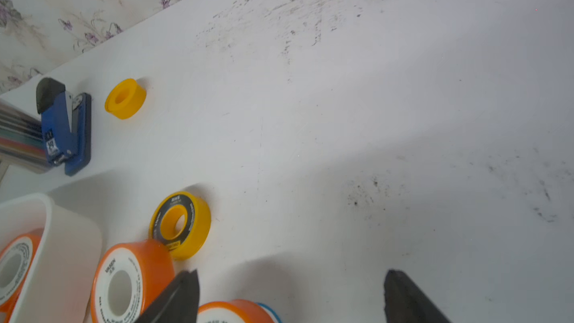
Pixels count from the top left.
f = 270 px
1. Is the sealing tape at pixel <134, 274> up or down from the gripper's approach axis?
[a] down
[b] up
[a]
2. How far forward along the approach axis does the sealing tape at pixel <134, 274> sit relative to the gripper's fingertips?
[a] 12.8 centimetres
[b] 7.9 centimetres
[b]
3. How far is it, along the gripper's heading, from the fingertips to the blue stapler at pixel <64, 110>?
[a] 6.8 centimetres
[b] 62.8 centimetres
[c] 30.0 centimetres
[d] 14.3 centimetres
[c]
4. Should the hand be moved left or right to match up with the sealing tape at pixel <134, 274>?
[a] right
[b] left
[b]
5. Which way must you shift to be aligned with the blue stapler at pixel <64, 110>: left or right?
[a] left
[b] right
[a]
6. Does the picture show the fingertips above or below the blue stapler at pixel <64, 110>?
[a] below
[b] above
[a]
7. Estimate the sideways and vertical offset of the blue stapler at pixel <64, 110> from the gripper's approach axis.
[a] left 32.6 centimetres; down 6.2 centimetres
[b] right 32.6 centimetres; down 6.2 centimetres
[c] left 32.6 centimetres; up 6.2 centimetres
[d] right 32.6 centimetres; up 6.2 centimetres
[a]
